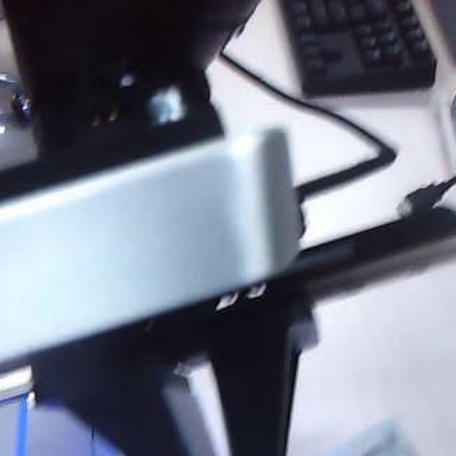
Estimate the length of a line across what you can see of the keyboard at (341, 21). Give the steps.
Real size ≈ 13.6 cm
Opposite edges: (289, 35), (411, 4)
Size in pixels = √((411 − 289)² + (35 − 4)²) = 126 px
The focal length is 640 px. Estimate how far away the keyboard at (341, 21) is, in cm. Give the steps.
Depth = focal length × real size ÷ size in pixels = 640 × 13.6 ÷ 126 = 69.1 cm
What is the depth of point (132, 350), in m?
0.159
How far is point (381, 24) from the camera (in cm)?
66.1
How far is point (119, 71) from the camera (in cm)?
18.3
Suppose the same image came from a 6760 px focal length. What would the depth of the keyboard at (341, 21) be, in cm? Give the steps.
Depth = focal length × real size ÷ size in pixels = 6760 × 13.6 ÷ 126 = 729.7 cm
